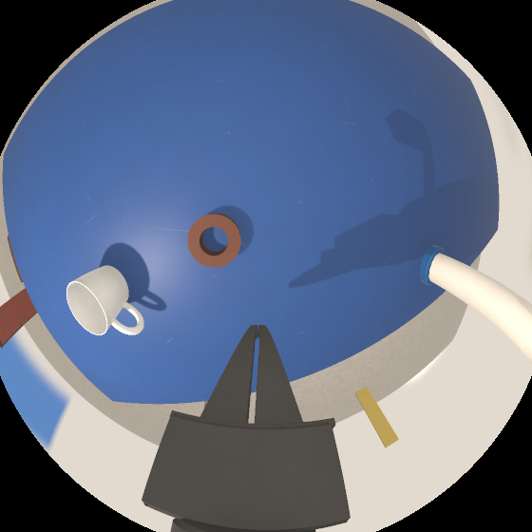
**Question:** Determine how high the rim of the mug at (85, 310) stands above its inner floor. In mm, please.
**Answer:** 65

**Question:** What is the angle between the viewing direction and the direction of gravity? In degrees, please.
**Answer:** 22

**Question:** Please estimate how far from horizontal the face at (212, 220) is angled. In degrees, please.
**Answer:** 0

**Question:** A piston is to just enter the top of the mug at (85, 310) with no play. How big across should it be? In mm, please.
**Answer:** 76

